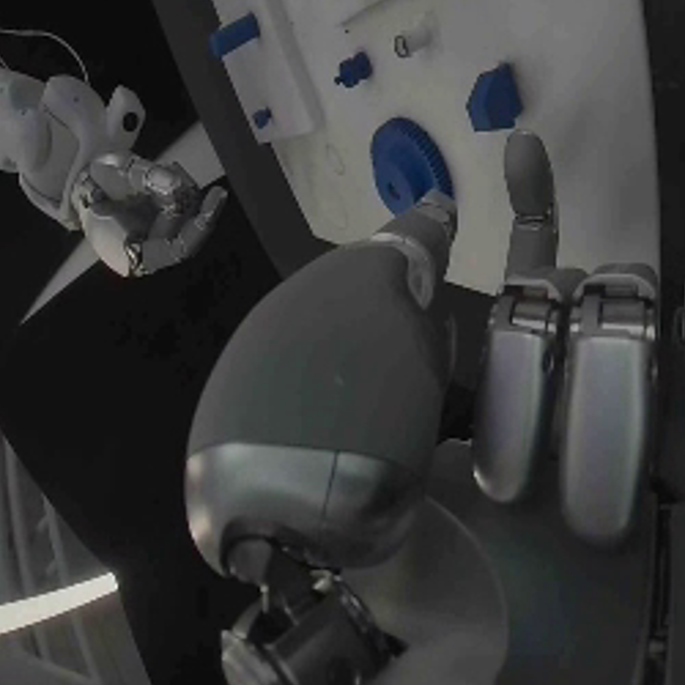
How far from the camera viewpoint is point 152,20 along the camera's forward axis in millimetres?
1182

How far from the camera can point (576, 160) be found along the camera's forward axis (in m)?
0.12

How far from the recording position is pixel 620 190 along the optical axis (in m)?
0.11

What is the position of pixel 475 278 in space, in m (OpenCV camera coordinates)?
(0.084, -0.032, 0.225)

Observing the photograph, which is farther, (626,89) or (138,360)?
(138,360)

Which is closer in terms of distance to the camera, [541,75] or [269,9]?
[541,75]

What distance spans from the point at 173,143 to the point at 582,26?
5.337 feet

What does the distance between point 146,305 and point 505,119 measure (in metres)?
1.42

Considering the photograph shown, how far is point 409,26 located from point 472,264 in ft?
0.40

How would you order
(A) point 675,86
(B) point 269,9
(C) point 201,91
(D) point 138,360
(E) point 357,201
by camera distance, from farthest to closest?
(D) point 138,360 > (C) point 201,91 > (E) point 357,201 > (B) point 269,9 > (A) point 675,86

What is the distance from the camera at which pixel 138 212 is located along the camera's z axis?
1.043 feet

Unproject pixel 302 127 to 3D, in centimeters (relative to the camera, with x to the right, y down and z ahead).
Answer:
(-3.7, -13.1, 27.2)

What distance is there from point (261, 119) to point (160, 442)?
1294 millimetres

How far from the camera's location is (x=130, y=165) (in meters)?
0.29

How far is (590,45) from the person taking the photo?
0.09 meters

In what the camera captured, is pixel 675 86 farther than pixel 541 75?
No

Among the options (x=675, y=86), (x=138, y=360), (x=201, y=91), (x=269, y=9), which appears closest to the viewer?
(x=675, y=86)

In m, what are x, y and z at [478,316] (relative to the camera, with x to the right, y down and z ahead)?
(0.094, -0.013, 0.248)

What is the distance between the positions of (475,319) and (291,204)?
0.29 m

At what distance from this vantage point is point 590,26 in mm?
81

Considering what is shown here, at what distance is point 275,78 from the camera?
10.38 inches

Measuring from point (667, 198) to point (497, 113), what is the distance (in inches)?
2.87

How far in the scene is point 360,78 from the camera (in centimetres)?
19.1
